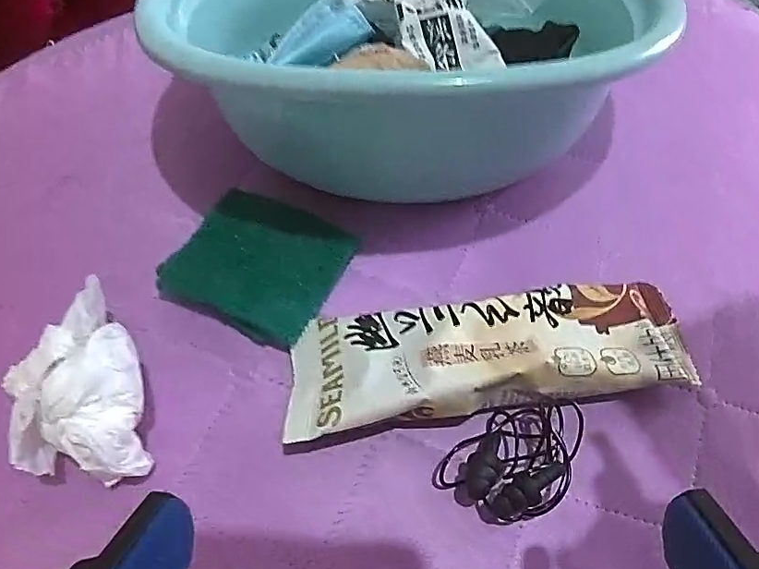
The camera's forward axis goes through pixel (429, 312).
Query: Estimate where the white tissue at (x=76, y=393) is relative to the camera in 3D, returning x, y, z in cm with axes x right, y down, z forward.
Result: (-11.2, 1.9, 16.0)
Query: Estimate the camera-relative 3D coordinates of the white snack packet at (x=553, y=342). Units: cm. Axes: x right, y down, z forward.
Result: (4.8, 0.3, 20.2)
